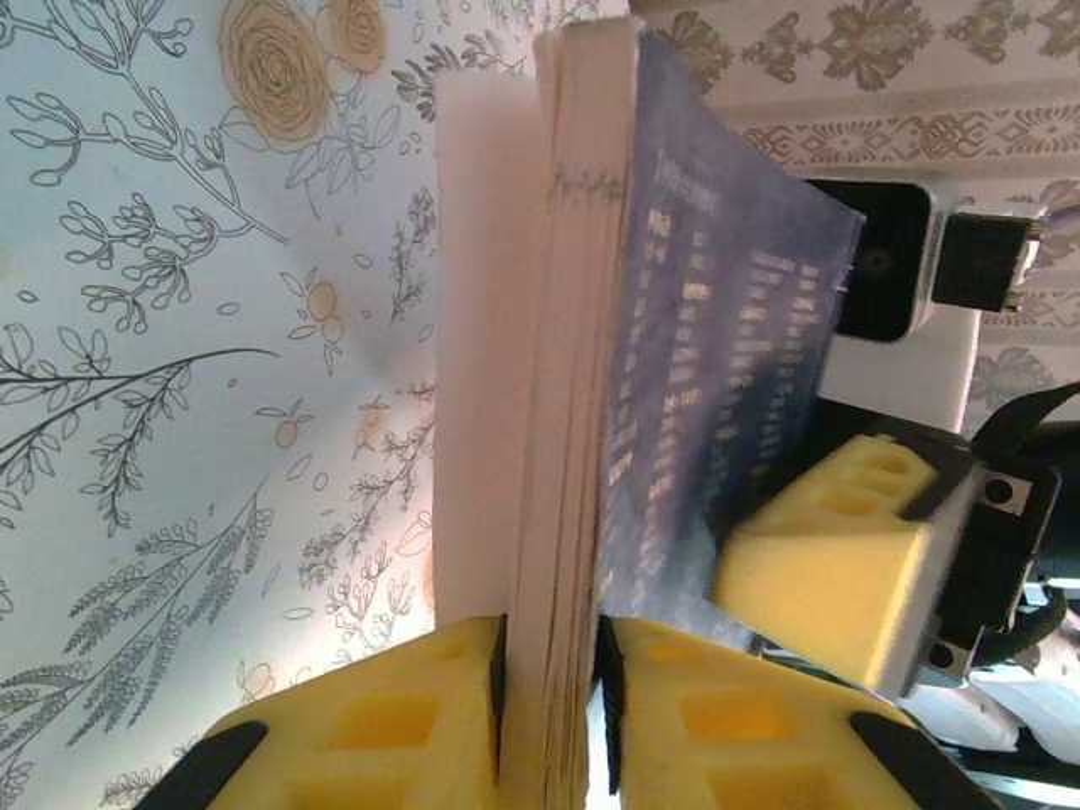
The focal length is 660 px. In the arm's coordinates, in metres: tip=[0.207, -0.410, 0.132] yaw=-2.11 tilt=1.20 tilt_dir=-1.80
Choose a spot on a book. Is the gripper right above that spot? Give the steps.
Book: at (571, 513)
Spot straight below the gripper: (54, 542)
Error right in the image: about -0.013 m, ignoring height (the point only appears right of the landing spot because of the viewpoint)
Error up in the image: about 0.025 m
Image right, in the arm's axes = (cos(yaw), sin(yaw)) = (cos(-2.11), sin(-2.11)) = (-0.513, -0.858)
Image up, in the arm's axes = (-sin(yaw), cos(yaw)) = (0.858, -0.513)
Move = error right * image right + error up * image up = -0.013 * (-0.513, -0.858) + 0.025 * (0.858, -0.513) = (0.028, -0.002) m
New position = tip + move = (0.207, -0.410) + (0.028, -0.002) = (0.235, -0.412) m
Length of the move = sqrt(0.028^2 + (-0.002)^2) = 0.028 m
Lined up (within 0.02 m)? 0.028 >= 0.02, so no
